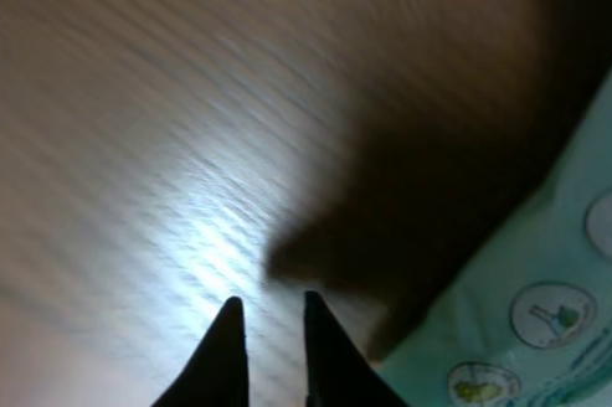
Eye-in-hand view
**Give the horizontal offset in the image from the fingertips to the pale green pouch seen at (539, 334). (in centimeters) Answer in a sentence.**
The left-right offset of the pale green pouch seen at (539, 334) with respect to the end effector is 6.0 centimetres to the right.

